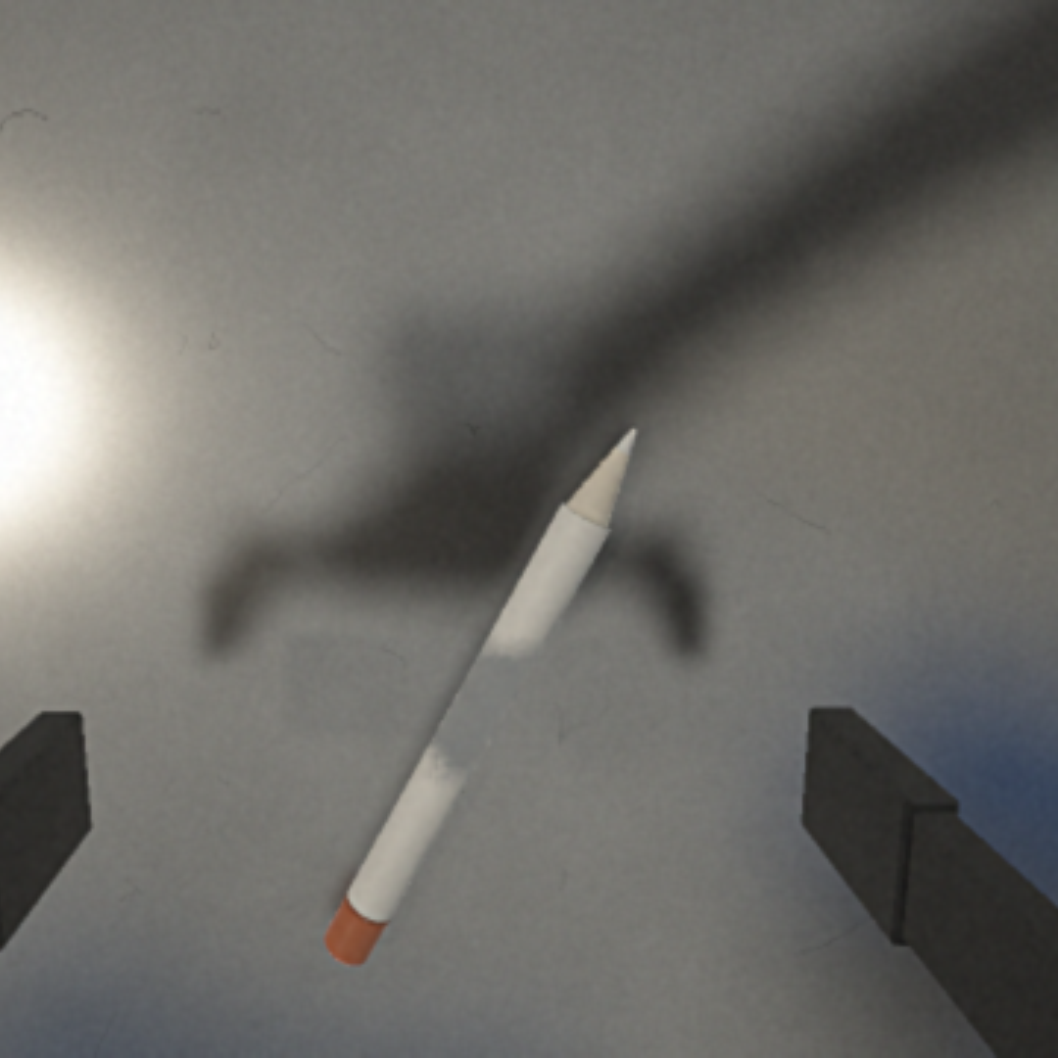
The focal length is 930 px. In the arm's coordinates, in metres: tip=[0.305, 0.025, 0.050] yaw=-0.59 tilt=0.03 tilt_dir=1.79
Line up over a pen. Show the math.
Pen: at (477, 712)
Going straight down, the gripper lands at: (449, 678)
Error right in the picture ≈ 0.005 m
Error up in the picture ≈ -0.002 m
Picture right, in the arm's axes = (cos(yaw), sin(yaw)) = (cos(-0.59), sin(-0.59)) = (0.831, -0.556)
Picture up, in the arm's axes = (-sin(yaw), cos(yaw)) = (0.556, 0.831)
Move = error right * picture right + error up * picture up = 0.005 * (0.831, -0.556) + (-0.002) * (0.556, 0.831) = (0.003, -0.004) m
New position = tip + move = (0.305, 0.025) + (0.003, -0.004) = (0.308, 0.021) m
Length of the move = sqrt(0.003^2 + (-0.004)^2) = 0.005 m
Lined up before moving (within 0.02 m)? 0.005 < 0.02, so yes
